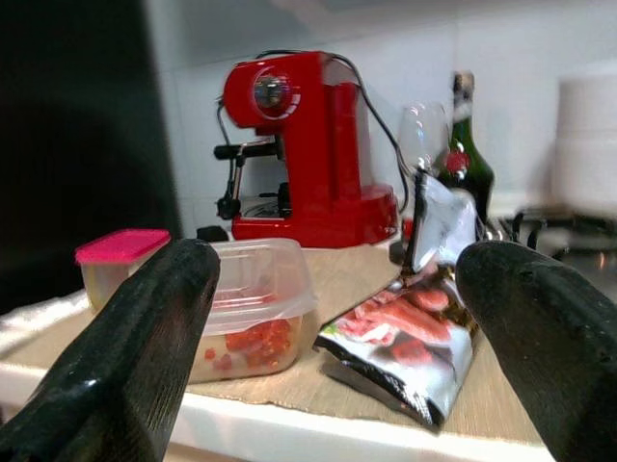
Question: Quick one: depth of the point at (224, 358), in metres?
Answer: roughly 0.26 m

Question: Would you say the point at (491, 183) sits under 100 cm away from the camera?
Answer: yes

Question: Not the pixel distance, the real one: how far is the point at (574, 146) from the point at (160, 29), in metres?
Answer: roughly 0.82 m

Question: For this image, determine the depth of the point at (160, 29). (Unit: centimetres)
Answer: roughly 84 cm

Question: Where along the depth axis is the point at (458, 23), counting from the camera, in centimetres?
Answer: roughly 63 cm

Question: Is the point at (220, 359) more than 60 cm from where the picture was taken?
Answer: no

